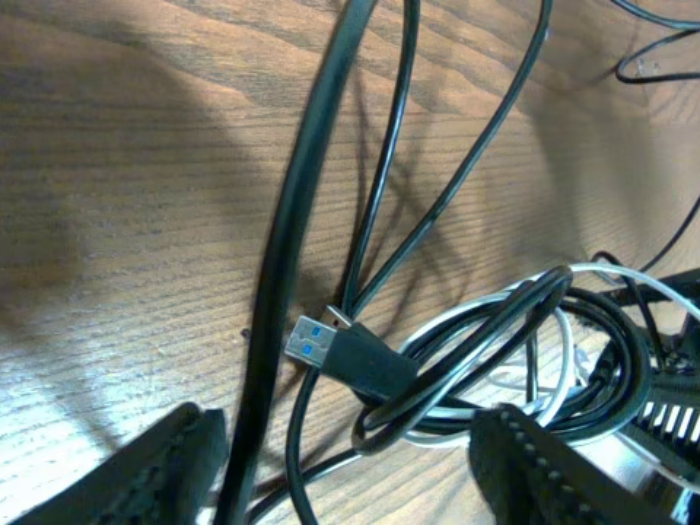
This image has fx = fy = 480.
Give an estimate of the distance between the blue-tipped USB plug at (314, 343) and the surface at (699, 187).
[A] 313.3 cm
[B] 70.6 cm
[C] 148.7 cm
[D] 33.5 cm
B
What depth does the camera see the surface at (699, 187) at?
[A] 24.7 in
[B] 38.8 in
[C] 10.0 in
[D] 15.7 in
A
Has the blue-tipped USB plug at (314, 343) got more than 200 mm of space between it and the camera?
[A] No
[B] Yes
A
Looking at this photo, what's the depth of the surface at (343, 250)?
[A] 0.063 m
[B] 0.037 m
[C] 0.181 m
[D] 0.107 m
C
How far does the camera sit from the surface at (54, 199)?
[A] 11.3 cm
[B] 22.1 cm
A
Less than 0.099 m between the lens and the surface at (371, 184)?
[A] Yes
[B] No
B
